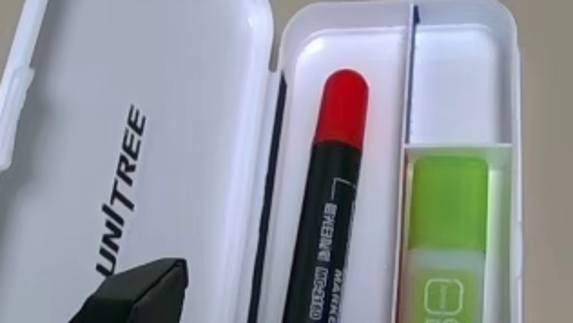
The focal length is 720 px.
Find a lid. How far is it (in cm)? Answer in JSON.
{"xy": [452, 184], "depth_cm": 23.7}
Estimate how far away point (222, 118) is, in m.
0.247
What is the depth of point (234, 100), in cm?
25.3
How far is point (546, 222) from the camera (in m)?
0.239
